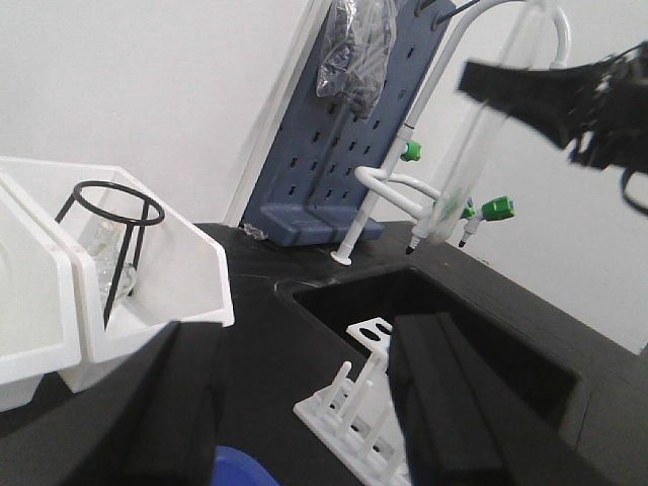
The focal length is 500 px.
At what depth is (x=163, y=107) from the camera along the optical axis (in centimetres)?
67.2

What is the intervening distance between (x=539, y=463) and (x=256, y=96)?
0.770 meters

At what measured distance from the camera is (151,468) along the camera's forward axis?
72mm

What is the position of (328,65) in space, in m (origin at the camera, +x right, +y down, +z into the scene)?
(0.026, -0.242, 0.761)

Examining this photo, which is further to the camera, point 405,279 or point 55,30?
point 405,279

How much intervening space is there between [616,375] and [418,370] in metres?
1.199

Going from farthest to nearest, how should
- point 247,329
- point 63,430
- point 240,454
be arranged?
point 247,329 → point 240,454 → point 63,430

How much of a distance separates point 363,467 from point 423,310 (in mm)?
693

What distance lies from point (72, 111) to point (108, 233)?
0.655ft

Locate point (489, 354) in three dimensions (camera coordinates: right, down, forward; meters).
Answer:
(0.368, 0.268, 1.041)

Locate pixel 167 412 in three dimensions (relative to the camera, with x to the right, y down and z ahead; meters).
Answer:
(-0.024, 0.031, 0.083)

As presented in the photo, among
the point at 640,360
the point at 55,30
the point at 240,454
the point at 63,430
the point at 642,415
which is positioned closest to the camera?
the point at 63,430

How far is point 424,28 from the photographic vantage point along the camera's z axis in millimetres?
1009

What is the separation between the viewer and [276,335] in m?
0.626

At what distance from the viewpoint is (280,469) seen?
0.432m

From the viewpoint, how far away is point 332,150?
0.986m

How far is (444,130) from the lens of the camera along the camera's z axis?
56.19 inches

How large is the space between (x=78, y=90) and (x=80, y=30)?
2.60 inches

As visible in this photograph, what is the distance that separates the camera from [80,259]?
0.379 m

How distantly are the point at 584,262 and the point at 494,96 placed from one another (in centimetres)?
112.4

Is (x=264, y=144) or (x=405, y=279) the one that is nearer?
(x=264, y=144)

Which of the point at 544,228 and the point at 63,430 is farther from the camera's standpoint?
the point at 544,228

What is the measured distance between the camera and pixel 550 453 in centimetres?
7.4
